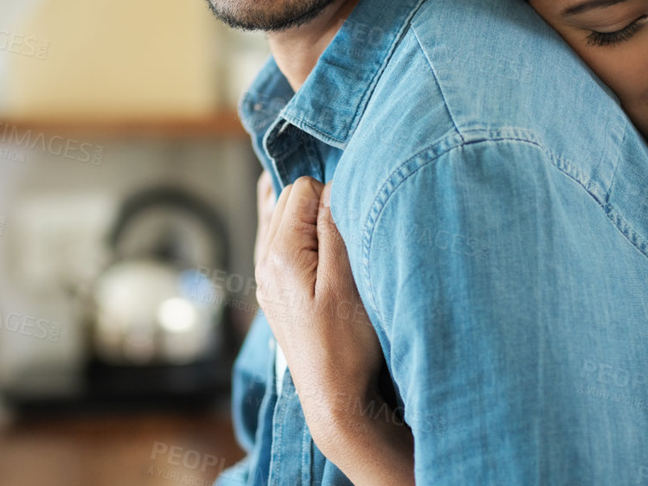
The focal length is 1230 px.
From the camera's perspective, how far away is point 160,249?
7.76 ft

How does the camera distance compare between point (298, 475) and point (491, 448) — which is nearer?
point (491, 448)

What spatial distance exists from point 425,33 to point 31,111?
1739 millimetres

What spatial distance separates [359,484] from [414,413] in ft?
0.48

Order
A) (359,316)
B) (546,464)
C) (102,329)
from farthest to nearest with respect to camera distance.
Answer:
1. (102,329)
2. (359,316)
3. (546,464)

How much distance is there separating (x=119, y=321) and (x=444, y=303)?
1.78 m

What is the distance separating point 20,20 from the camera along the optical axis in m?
2.39

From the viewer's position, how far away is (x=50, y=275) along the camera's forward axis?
2.49 m

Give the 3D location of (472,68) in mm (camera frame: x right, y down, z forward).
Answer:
(79, -93, 655)

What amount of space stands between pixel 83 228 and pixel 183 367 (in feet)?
1.27

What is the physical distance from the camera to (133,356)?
91.2 inches

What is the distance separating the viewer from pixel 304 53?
92 cm

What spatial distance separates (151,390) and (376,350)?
5.32 ft

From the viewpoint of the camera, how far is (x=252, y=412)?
1.12m

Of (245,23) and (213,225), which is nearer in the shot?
(245,23)

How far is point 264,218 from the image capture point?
949mm

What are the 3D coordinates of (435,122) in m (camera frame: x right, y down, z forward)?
(0.06, -0.06, 0.62)

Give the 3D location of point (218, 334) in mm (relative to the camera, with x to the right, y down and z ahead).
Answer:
(-200, 172, 2345)

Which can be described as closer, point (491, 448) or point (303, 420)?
point (491, 448)

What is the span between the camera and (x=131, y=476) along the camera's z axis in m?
2.03

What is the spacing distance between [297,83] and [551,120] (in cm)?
36

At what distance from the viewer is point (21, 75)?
234 cm

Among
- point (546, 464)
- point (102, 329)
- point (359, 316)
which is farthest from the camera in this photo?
point (102, 329)
